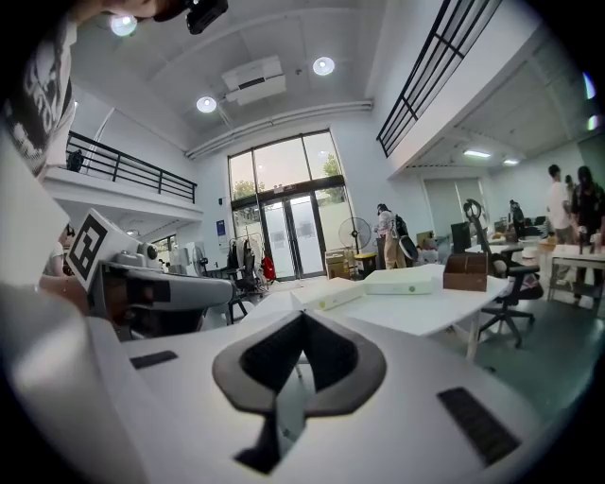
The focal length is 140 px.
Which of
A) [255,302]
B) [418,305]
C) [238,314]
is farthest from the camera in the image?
[255,302]

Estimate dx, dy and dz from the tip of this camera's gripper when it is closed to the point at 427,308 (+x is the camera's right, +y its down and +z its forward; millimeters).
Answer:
(447, 194, 264)

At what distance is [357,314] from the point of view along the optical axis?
1.594 ft

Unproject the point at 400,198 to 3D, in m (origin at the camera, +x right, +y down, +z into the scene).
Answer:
(2.622, -1.072, 3.282)

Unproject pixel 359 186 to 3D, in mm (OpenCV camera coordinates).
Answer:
(1509, -1350, 3456)

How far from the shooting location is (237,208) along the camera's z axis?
406.7 cm

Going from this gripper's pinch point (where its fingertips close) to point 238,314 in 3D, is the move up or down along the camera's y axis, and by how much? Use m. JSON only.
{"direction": "down", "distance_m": 0.707}

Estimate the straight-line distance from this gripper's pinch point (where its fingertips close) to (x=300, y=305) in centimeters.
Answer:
52.8

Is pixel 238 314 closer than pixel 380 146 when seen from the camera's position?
Yes

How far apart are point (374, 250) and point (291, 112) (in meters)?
4.399

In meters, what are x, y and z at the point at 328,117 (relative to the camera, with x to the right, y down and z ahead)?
(0.811, -3.702, 3.557)

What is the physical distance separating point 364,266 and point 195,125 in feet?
21.793

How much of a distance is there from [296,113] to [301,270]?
4504mm

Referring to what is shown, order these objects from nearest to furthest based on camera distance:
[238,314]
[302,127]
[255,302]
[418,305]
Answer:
[418,305] < [238,314] < [255,302] < [302,127]

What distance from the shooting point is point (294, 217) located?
3935 millimetres

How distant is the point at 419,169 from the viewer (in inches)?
125.74

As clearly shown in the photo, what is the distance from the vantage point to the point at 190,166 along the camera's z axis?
12.390 ft

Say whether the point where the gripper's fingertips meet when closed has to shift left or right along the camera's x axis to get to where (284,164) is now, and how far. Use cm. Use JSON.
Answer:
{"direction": "left", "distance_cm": 53.5}

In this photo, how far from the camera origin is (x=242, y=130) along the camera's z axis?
137.70 inches

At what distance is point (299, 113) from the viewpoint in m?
3.328

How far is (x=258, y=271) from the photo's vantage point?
3426 millimetres

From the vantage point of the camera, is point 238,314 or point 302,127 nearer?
point 238,314

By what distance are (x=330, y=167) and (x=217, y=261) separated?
4276 millimetres

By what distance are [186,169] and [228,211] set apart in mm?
2140

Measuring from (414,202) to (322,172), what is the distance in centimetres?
271.0

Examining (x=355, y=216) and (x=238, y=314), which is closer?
(x=238, y=314)

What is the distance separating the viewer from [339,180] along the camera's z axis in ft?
12.327
